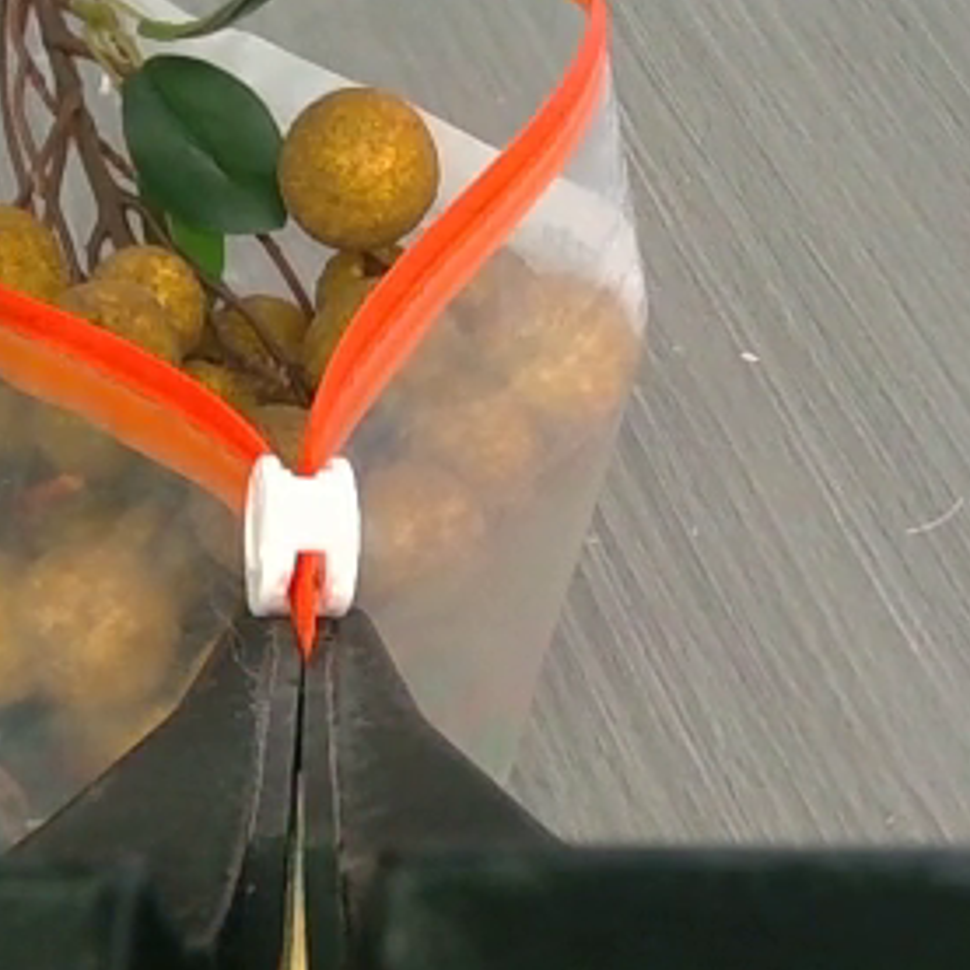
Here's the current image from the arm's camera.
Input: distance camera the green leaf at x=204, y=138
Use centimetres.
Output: 24.4 cm
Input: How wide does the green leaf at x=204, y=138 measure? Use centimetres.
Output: 2.7 cm
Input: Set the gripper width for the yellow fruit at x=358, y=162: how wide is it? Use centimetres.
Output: 2.6 cm
